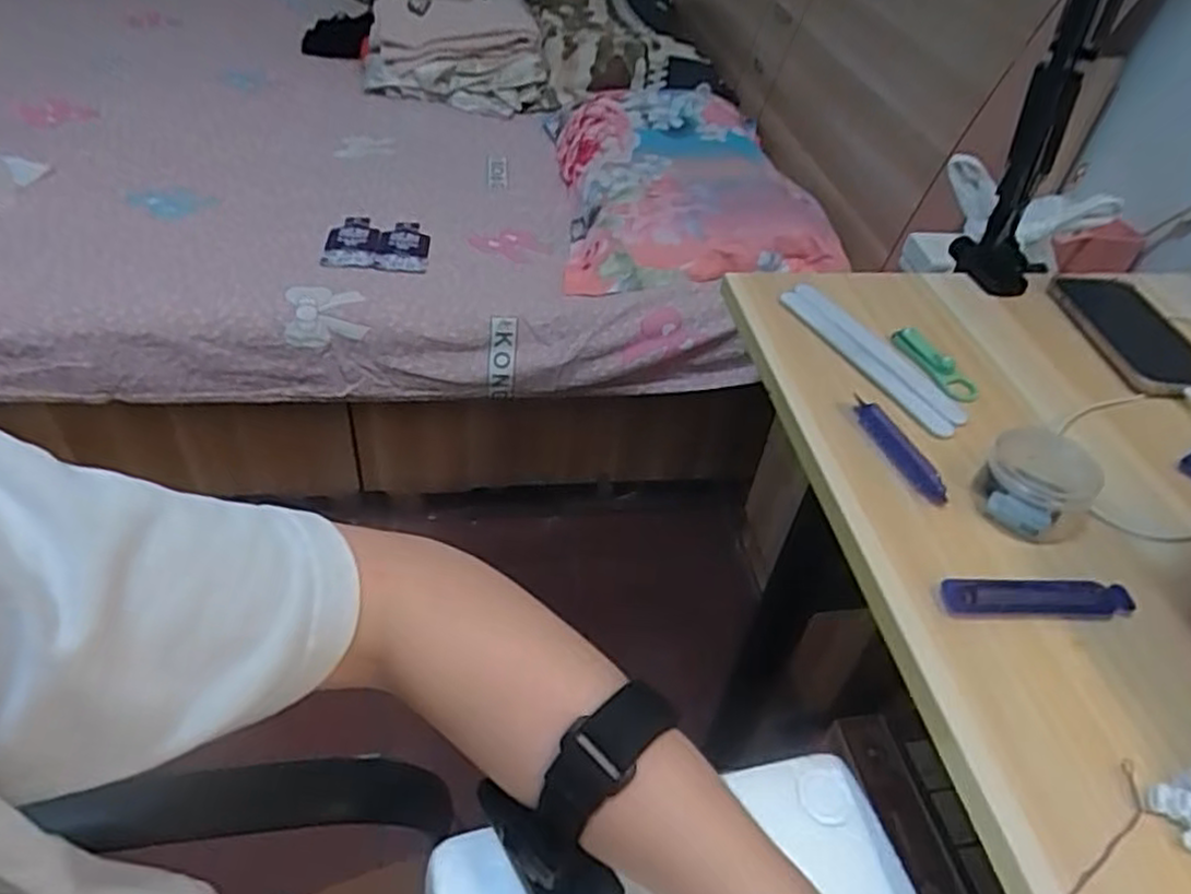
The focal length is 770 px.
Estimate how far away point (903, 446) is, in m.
0.479
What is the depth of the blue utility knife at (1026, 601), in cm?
41.0
